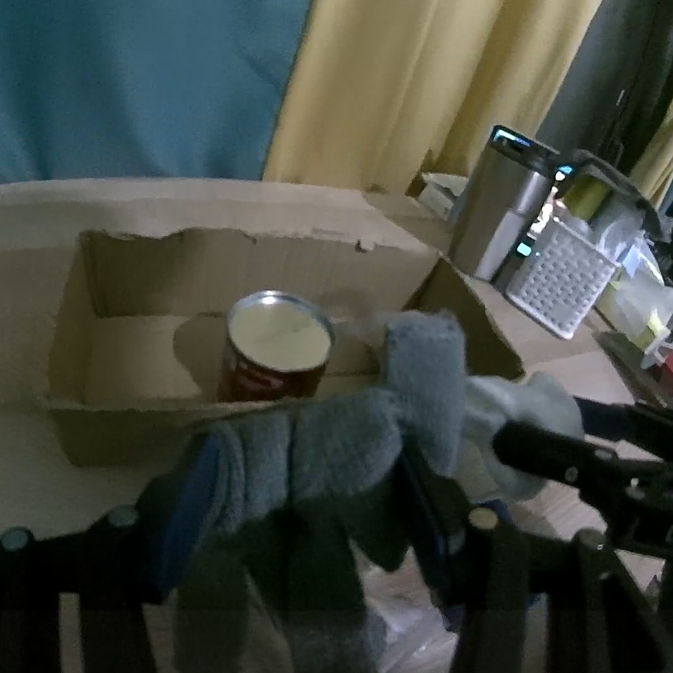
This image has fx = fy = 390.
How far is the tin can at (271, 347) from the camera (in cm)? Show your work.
Physical span: about 4.8 cm
Edges: (225, 342), (329, 355)
Span in the image = sqrt((329 - 225)^2 + (355 - 342)^2) = 105 px
Distance = focal length * physical span / span in the image = 390 * 4.8 / 105 = 17.8 cm
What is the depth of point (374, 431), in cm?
10.7
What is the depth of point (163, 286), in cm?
23.4
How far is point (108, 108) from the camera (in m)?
0.331
